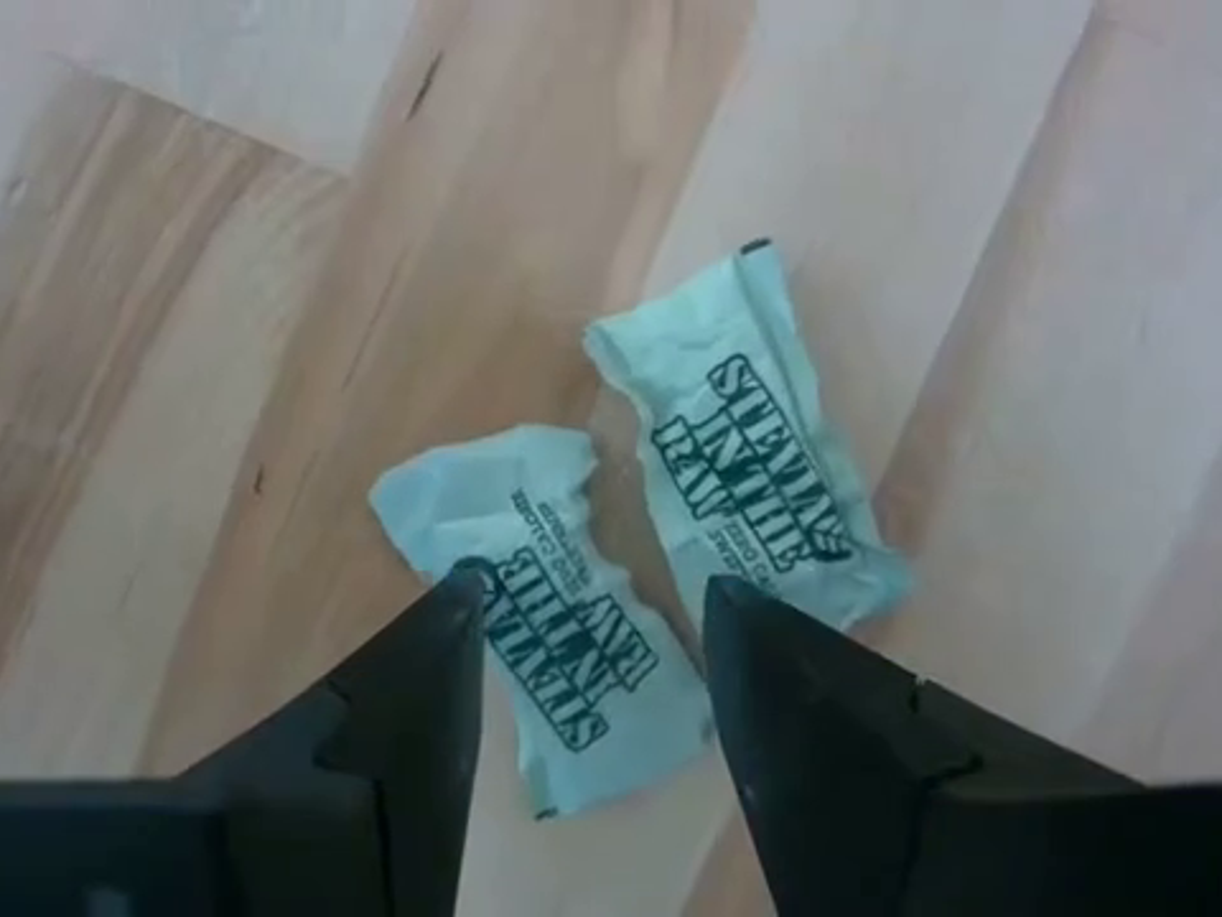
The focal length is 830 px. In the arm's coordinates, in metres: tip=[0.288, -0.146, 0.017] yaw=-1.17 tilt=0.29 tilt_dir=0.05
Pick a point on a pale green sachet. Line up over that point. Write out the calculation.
Pale green sachet: at (561, 668)
Where the gripper would land: (589, 599)
Offset right in the image ≈ -0.003 m
Offset up in the image ≈ -0.011 m
Image right, in the arm's axes = (cos(yaw), sin(yaw)) = (cos(-1.17), sin(-1.17)) = (0.390, -0.921)
Image up, in the arm's axes = (-sin(yaw), cos(yaw)) = (0.921, 0.390)
Move = offset right × image right + offset up × image up = -0.003 × (0.390, -0.921) + (-0.011) × (0.921, 0.390) = (-0.011, -0.002) m
Target = tip + move = (0.288, -0.146) + (-0.011, -0.002) = (0.277, -0.148) m
Distance to move = √((-0.011)² + (-0.002)²) = 0.011 m
Lined up before moving (within 0.02 m)? 0.011 < 0.02, so yes
